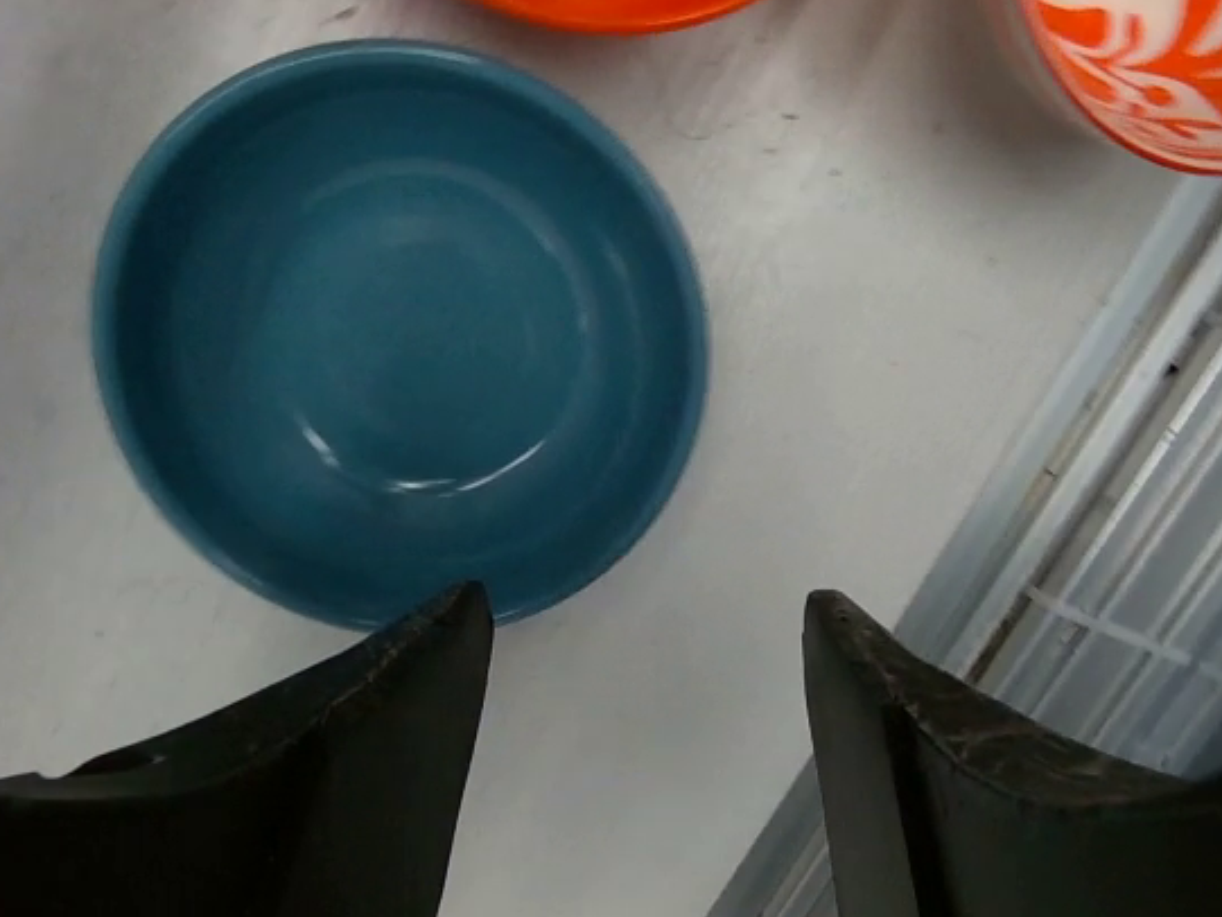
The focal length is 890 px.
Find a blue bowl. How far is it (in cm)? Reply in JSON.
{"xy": [398, 333], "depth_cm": 20.6}
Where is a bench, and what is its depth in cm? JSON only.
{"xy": [827, 367], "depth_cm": 23.6}
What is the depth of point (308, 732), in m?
0.09
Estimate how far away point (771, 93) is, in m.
0.21
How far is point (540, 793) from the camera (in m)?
0.26
